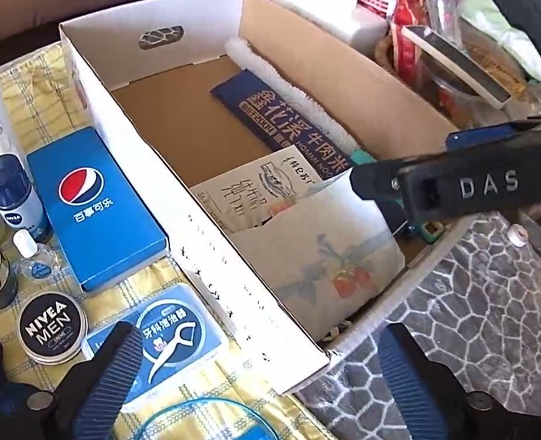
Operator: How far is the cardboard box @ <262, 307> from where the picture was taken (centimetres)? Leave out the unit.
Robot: 18.3
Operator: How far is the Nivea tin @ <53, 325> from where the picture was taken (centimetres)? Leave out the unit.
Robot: 22.0
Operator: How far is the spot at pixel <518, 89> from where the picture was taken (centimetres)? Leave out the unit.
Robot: 50.7
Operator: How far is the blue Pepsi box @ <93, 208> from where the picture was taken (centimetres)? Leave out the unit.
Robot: 26.9
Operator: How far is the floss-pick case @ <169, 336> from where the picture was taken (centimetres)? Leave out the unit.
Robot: 22.1
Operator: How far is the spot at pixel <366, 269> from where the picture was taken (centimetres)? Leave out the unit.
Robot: 26.1
